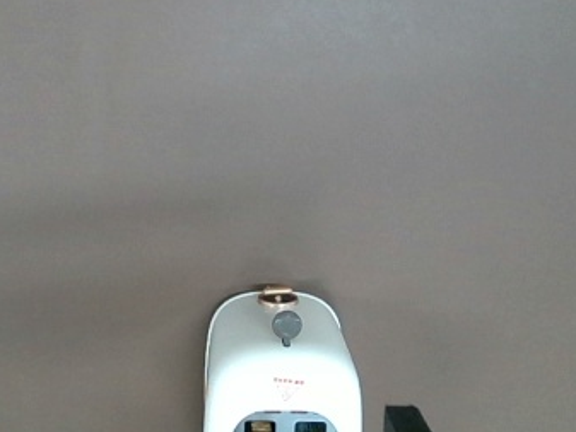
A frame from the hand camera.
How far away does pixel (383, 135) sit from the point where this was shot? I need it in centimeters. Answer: Pixel (383, 135) sits about 66.9 centimeters away.
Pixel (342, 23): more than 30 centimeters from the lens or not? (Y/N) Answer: Y
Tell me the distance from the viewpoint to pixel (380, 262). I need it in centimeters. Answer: 69.7 centimeters from the camera.
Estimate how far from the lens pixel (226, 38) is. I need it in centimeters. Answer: Its depth is about 63.8 centimeters.
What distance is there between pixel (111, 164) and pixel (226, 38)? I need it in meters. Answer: roughly 0.171 meters
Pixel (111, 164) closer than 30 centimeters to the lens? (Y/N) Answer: N
